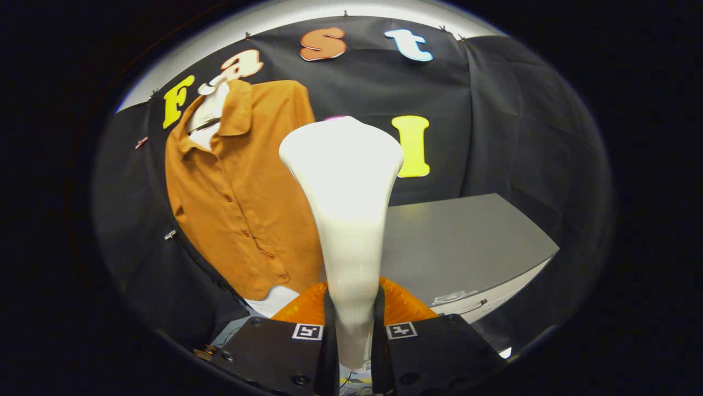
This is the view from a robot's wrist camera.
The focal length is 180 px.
camera to pixel (398, 278) distance pls
Report lengths in cm. Return JSON. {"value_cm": 27.0}
I need to know if pixel (233, 181) is closer than 47 centimetres to the camera. Return JSON. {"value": true}
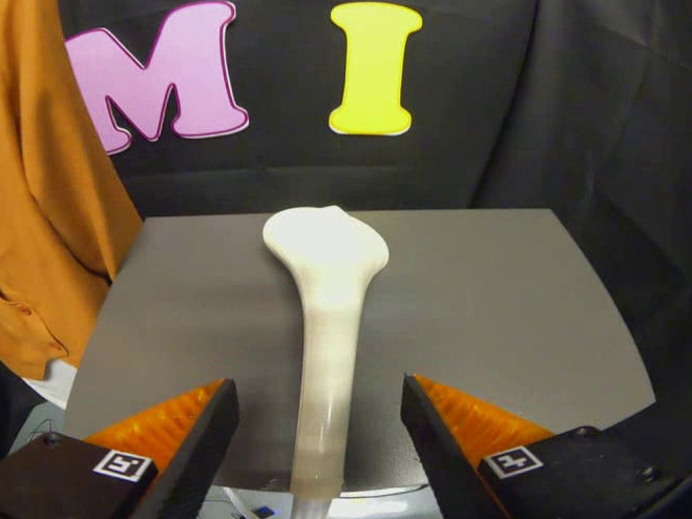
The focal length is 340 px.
camera to the steamer at (327, 320) distance pls
Report lengths in cm. Return JSON. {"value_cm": 25.2}
I need to know if the table at (503, 299) is closer than 70 centimetres to the camera. Return JSON. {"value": true}
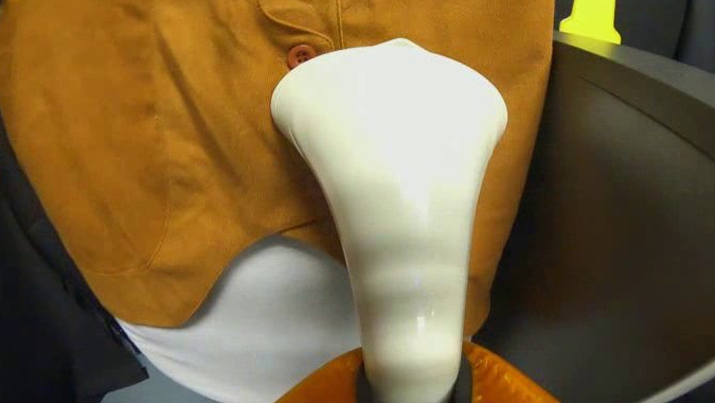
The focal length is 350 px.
camera to the mustard-brown buttoned shirt at (176, 52) distance pls
Report lengths in cm. Return JSON. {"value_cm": 15.7}
I need to know if pixel (258, 264) is closer than 40 centimetres to the camera. Return JSON. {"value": true}
